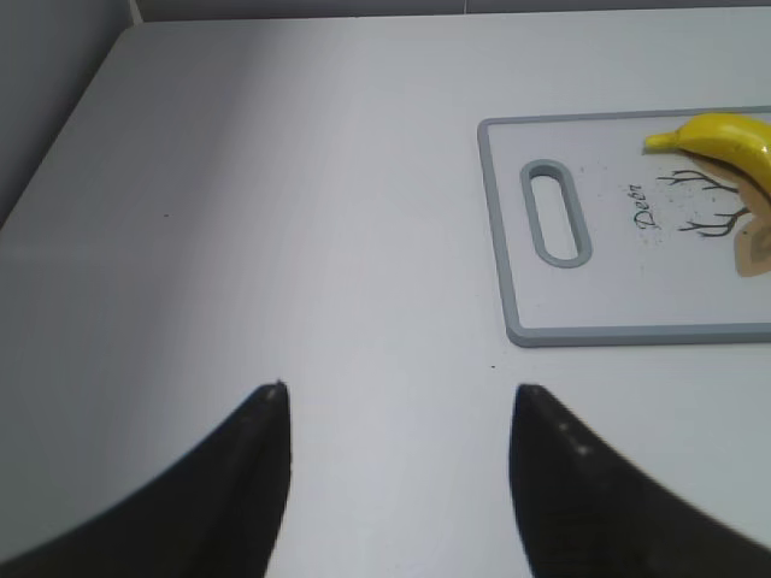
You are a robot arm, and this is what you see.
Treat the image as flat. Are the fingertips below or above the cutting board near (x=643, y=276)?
below

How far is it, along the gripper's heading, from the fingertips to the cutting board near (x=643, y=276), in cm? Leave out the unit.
28.1

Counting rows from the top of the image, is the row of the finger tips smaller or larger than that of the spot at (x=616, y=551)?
smaller

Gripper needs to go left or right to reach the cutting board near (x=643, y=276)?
right

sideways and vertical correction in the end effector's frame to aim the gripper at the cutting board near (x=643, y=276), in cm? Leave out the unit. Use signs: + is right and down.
17.1, 7.4

